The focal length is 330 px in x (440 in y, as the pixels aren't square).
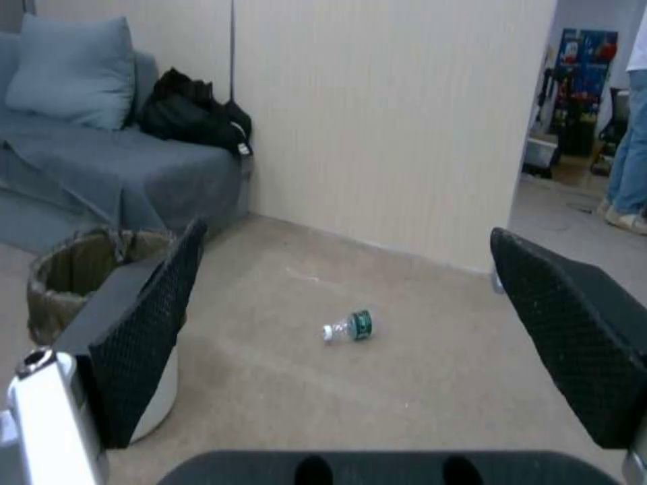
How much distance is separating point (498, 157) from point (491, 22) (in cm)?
39.3

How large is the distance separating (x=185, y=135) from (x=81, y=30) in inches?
24.82

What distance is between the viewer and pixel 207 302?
3.491 ft

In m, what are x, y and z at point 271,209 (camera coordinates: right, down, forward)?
(-0.280, -0.139, 1.711)

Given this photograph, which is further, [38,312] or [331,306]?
[331,306]

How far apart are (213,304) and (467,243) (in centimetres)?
108.0

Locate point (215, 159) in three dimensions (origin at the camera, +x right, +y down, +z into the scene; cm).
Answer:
(-44.8, -26.4, 134.3)

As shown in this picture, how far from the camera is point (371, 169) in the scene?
1521 mm

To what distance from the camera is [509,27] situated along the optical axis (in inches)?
49.06

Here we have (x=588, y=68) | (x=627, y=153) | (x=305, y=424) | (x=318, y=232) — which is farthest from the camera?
(x=588, y=68)

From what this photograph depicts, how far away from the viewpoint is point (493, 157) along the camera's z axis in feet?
4.470

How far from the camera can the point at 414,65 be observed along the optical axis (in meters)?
1.371

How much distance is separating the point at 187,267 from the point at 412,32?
4.793ft

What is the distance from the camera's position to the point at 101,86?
1481mm

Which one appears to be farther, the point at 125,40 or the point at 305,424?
the point at 125,40

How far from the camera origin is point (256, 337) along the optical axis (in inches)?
37.23

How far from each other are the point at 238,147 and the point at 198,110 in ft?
0.692

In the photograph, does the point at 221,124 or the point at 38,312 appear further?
the point at 221,124

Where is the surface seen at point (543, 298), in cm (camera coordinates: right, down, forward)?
(6.4, 1.2, 9.7)

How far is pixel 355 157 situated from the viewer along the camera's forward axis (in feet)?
5.013

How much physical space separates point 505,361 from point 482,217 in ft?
1.917

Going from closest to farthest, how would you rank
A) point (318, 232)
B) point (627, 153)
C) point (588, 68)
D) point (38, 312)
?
point (38, 312) < point (318, 232) < point (627, 153) < point (588, 68)

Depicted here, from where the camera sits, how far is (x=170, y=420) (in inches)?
27.28
